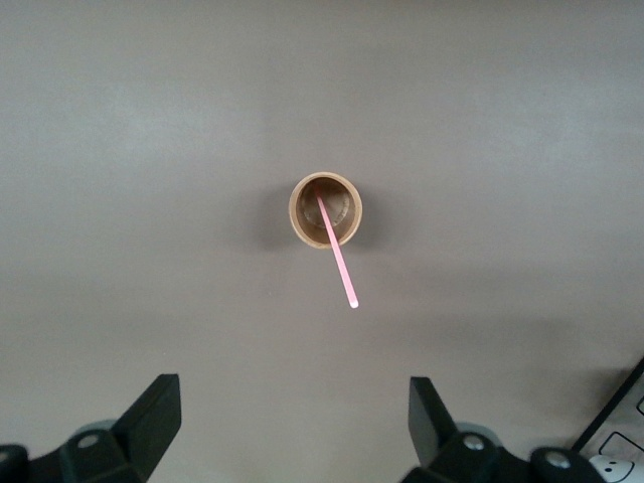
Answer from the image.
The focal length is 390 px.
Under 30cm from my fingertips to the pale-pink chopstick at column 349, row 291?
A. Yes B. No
A

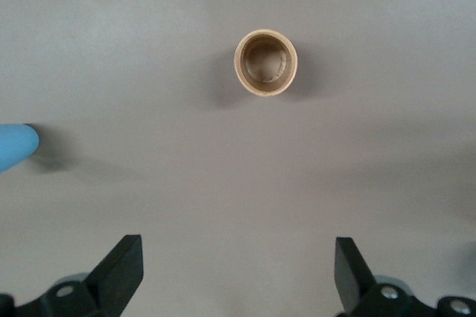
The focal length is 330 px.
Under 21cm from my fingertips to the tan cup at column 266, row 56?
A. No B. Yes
A

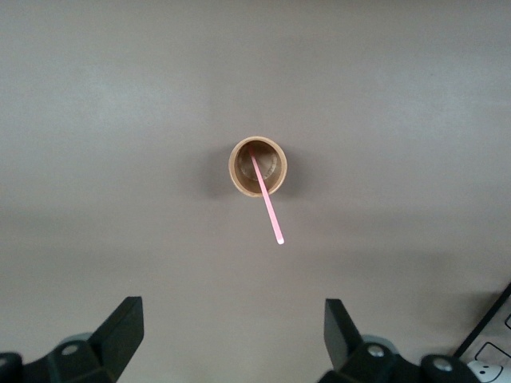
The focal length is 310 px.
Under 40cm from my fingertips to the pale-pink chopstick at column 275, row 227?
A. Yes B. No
A

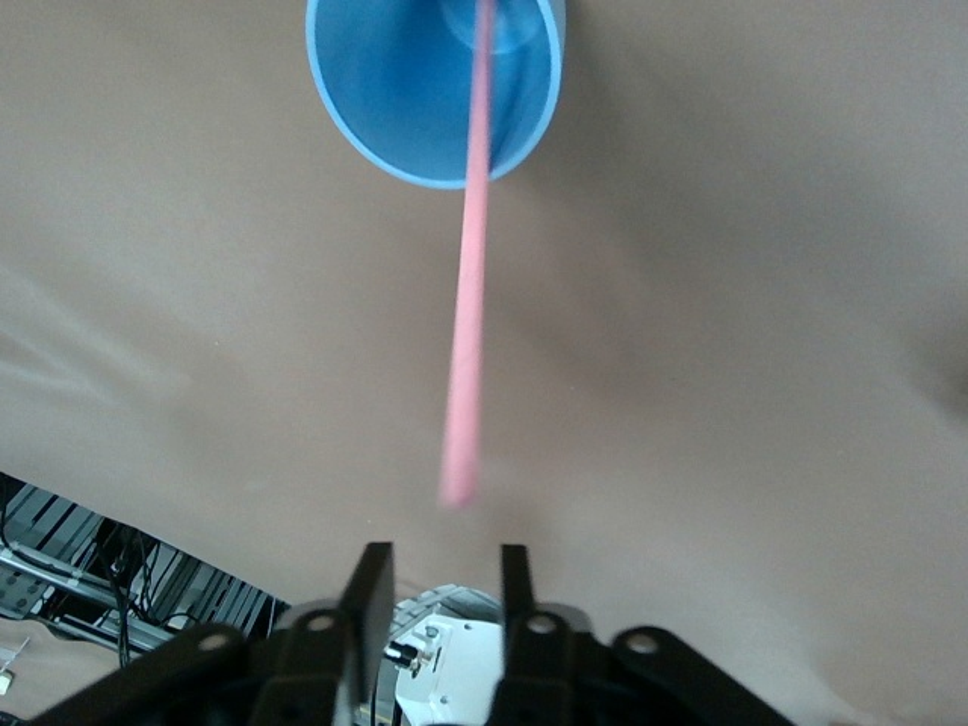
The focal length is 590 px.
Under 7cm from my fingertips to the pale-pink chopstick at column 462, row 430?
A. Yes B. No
A

